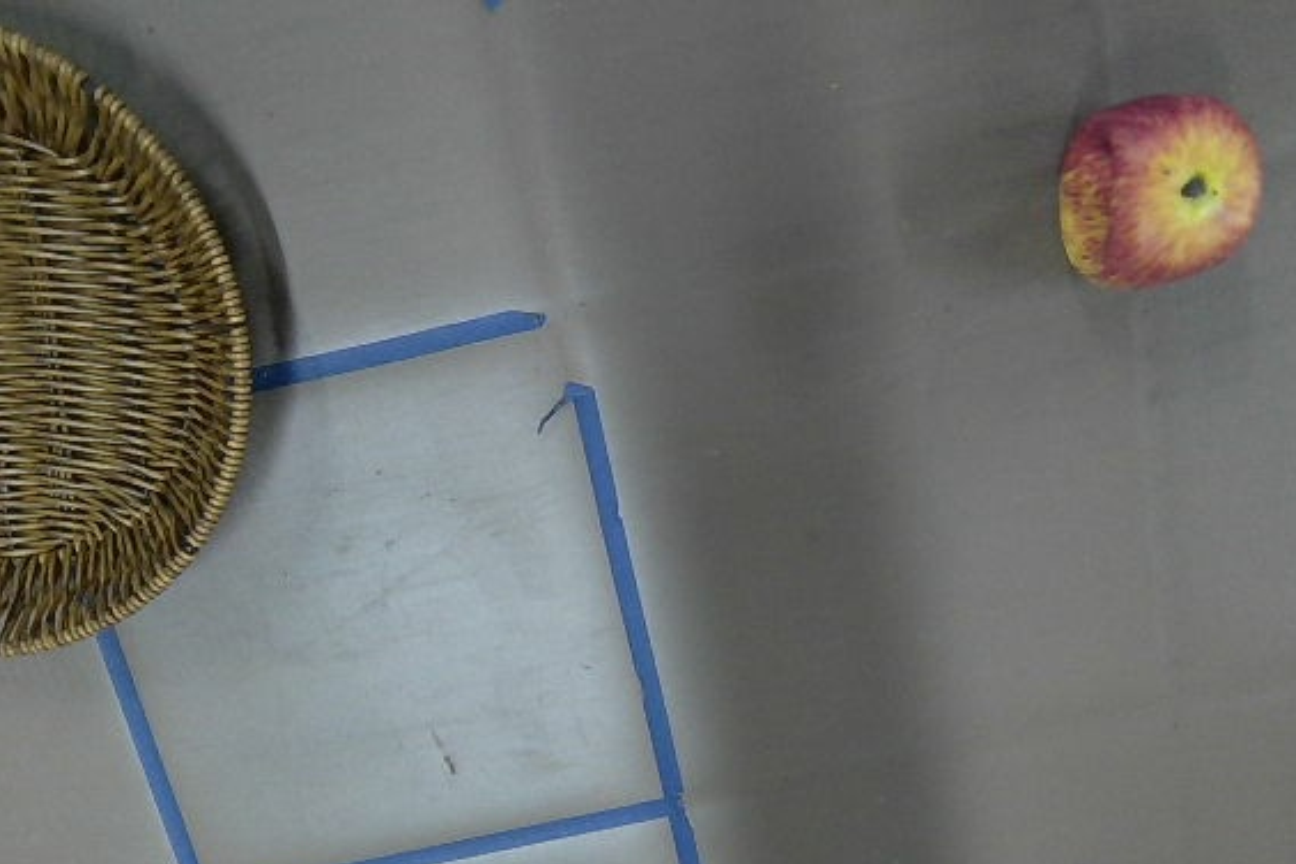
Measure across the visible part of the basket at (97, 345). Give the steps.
Physical span ~ 22.2 cm
Edge pixels: (70, 63), (70, 642)
Span in pixels = 642 - 63 = 579 px
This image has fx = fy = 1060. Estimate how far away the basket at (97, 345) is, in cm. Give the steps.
Distance from the camera = focal length * physical span / span in pixels = 1060 * 22.2 / 579 = 40.6 cm
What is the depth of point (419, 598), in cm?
47.3
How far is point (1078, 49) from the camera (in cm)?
42.5
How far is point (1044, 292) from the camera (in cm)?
44.7
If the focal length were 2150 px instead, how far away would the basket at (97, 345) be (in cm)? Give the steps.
Distance from the camera = focal length * physical span / span in pixels = 2150 * 22.2 / 579 = 82.4 cm
